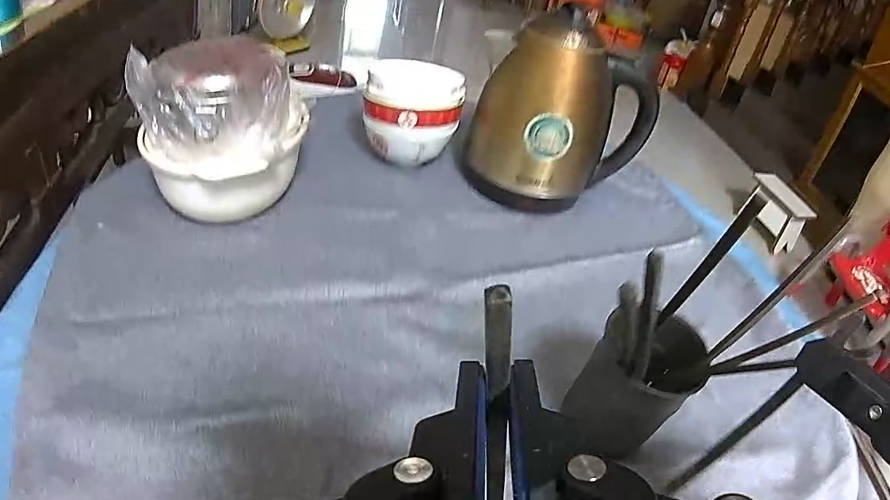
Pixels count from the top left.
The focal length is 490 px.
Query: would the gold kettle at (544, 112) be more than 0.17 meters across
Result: Yes.
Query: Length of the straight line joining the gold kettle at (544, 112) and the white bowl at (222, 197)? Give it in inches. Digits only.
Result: 13.1
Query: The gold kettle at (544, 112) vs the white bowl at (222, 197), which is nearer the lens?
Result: white bowl
